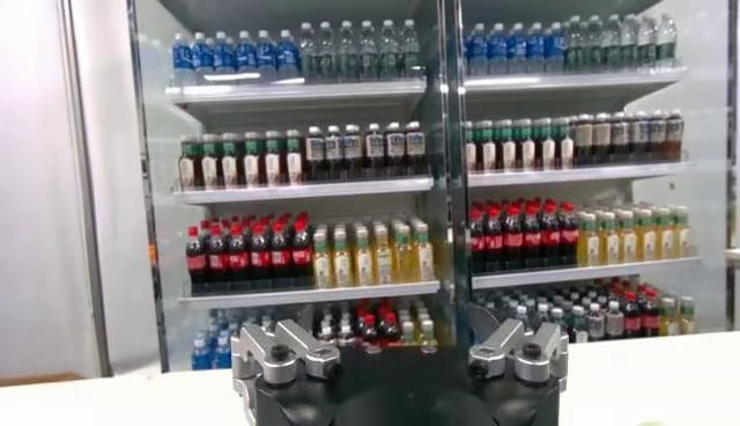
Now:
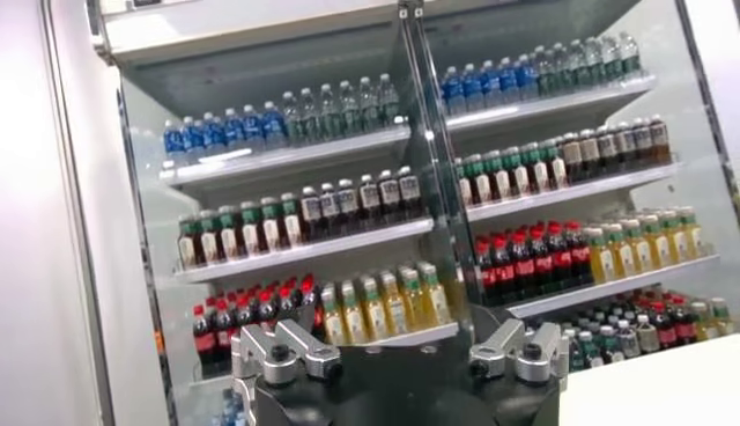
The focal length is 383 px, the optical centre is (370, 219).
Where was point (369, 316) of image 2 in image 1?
[356, 263]
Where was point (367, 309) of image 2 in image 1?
[355, 256]
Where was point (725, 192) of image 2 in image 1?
[723, 198]
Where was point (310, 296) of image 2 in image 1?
[302, 235]
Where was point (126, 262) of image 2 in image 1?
[125, 177]
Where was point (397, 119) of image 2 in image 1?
[414, 70]
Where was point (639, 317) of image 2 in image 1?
[611, 303]
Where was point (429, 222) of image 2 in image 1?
[429, 181]
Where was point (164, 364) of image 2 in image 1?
[156, 273]
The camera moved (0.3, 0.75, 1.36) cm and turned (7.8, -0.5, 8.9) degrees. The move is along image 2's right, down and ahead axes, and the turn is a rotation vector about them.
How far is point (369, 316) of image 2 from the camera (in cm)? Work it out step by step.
Same point in image 1: (356, 263)
Lens distortion: small
Without the rotation = (356, 263) rotated by (-7.8, 0.5, -8.9) degrees = (370, 318)
Parallax in y = 318 - 316 = 2 px, too small to triangulate
Estimated depth ≈ 129.6 cm
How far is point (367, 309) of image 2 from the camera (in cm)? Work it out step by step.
Same point in image 1: (355, 256)
Lens distortion: small
Without the rotation = (355, 256) rotated by (-7.8, 0.5, -8.9) degrees = (368, 311)
Parallax in y = 311 - 309 = 2 px, too small to triangulate
Estimated depth ≈ 130.7 cm
